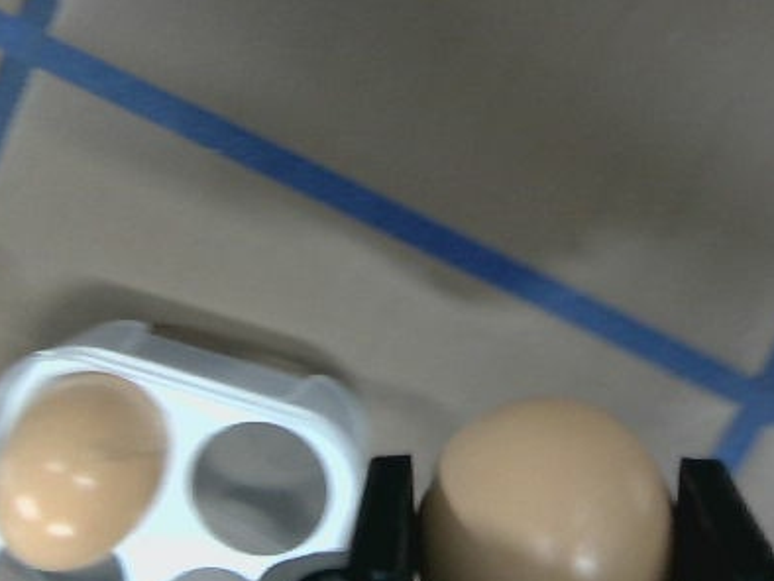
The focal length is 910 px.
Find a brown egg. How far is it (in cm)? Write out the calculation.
Pixel: (549, 511)
Edge pixels: (423, 541), (670, 541)
Size in pixels = 670 - 423 = 247 px
Real size ≈ 3.6 cm
Depth = focal length × real size / size in pixels = 910 × 3.6 / 247 = 13.3 cm
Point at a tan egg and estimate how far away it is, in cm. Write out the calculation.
Pixel: (81, 462)
Edge pixels: (10, 432), (142, 511)
Size in pixels = √((142 - 10)² + (511 - 432)²) = 154 px
Real size ≈ 3.7 cm
Depth = focal length × real size / size in pixels = 910 × 3.7 / 154 = 21.9 cm
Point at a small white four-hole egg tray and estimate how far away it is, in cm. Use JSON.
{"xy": [167, 546], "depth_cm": 25.2}
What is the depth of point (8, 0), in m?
0.26
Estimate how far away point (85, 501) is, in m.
0.22
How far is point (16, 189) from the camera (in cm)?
26.5
